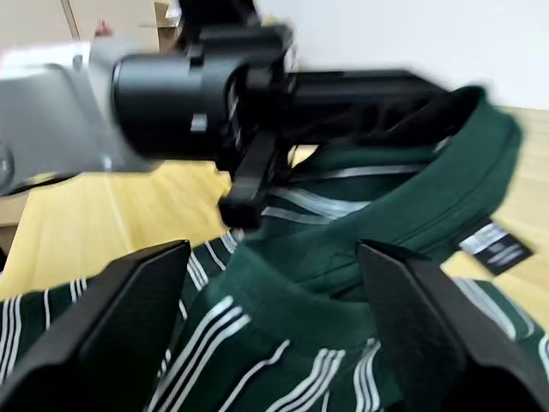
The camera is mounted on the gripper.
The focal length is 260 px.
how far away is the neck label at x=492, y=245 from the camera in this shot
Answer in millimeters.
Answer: The neck label at x=492, y=245 sits about 93 mm away.
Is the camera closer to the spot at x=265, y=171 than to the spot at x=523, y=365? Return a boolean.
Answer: false
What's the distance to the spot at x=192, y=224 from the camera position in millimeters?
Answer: It's 265 mm away.
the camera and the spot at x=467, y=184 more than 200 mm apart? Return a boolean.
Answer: false
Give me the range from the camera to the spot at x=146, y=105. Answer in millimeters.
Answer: It's roughly 110 mm from the lens.
